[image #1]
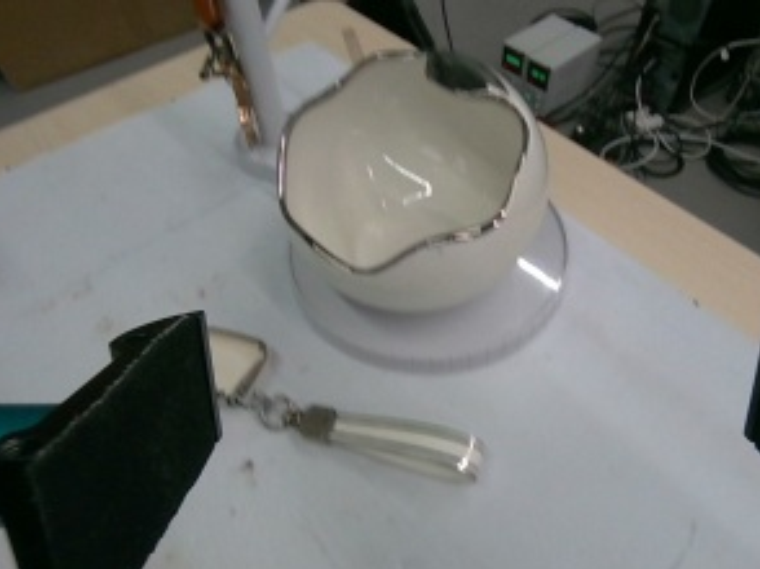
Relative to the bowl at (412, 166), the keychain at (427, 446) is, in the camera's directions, 0.8cm right, 14.8cm down and 6.6cm back.
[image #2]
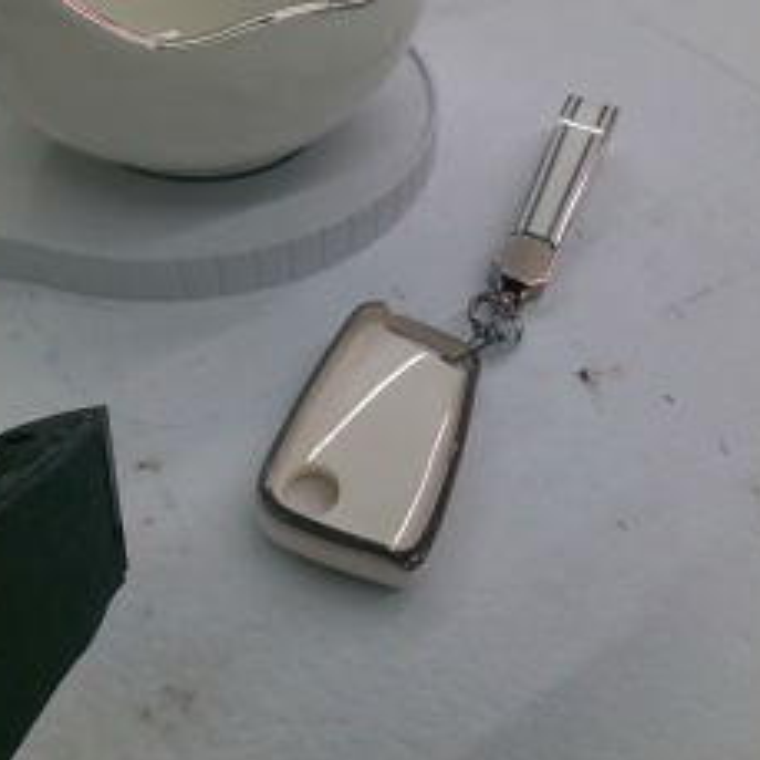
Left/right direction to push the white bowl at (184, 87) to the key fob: right.
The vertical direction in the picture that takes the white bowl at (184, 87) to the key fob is down.
